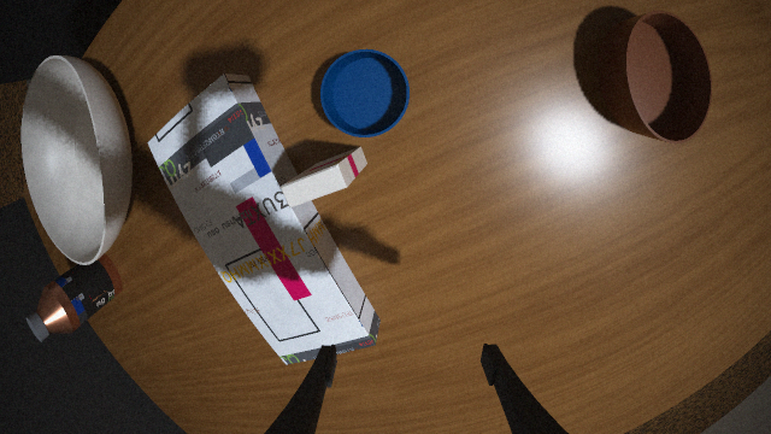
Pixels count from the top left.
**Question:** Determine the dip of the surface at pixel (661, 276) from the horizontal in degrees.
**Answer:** 0

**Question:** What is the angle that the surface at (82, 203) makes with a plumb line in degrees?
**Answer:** 50

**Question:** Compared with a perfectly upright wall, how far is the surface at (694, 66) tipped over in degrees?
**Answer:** 1

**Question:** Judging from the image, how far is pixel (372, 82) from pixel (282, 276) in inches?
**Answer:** 5.4

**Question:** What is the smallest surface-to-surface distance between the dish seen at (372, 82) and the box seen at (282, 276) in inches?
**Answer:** 1.7

